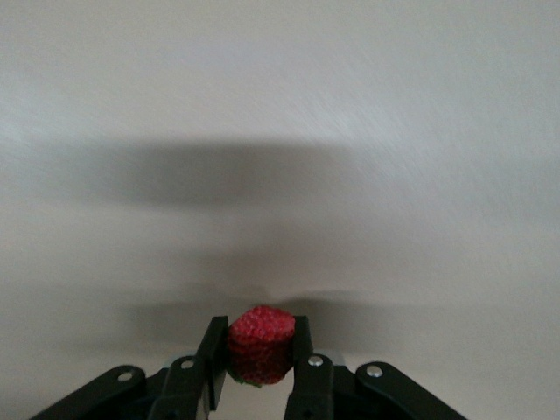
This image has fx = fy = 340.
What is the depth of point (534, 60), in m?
0.133
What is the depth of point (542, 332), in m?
0.154
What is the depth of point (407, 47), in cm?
13.4
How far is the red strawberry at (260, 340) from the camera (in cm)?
13.3
